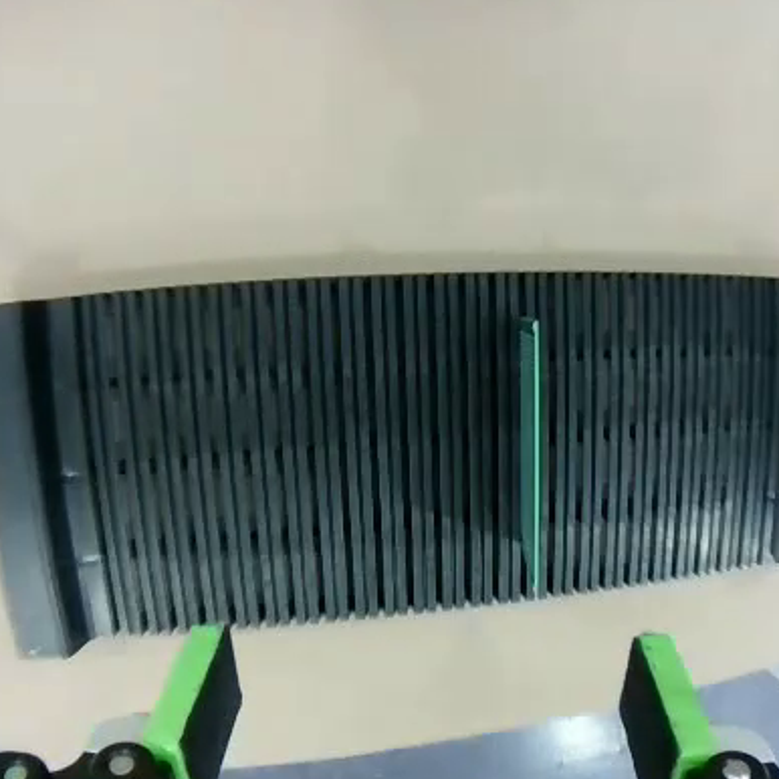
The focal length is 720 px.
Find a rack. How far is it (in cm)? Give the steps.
Pixel: (279, 449)
Edges: (405, 275), (444, 608)
Apparent size = √((444 − 405)² + (608 − 275)²) = 335 px
True size ≈ 17.6 cm
Distance from the camera = focal length × true size / apparent size = 720 × 17.6 / 335 = 37.8 cm
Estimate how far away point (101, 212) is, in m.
0.34
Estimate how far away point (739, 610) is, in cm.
44.8
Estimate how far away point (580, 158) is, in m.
0.38
